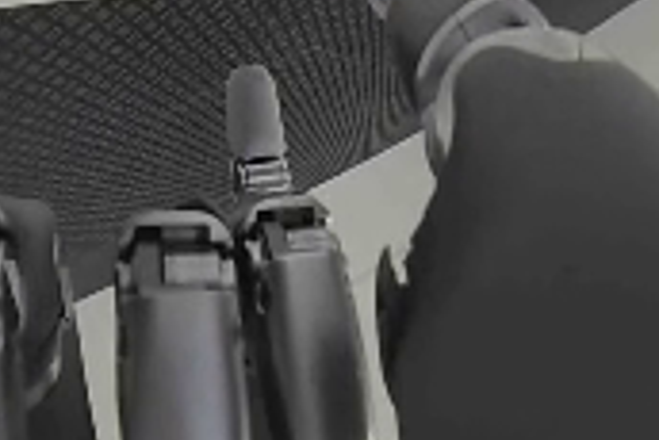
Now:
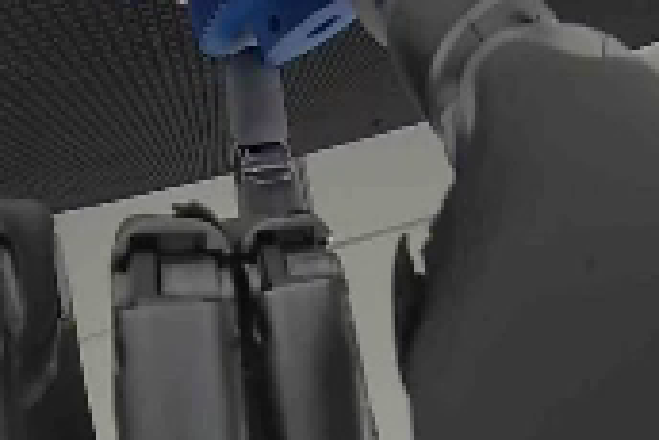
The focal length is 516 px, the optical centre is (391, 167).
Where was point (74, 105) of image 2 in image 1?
[352, 86]
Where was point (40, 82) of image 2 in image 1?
[344, 71]
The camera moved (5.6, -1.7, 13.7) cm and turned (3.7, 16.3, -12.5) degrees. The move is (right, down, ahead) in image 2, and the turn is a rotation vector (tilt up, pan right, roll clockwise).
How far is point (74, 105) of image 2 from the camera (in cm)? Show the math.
Same point in image 1: (352, 86)
Lens distortion: too large to triangulate
Depth ≈ 30.0 cm
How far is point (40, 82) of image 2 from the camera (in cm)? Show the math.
Same point in image 1: (344, 71)
Lens distortion: too large to triangulate
Depth ≈ 24.3 cm
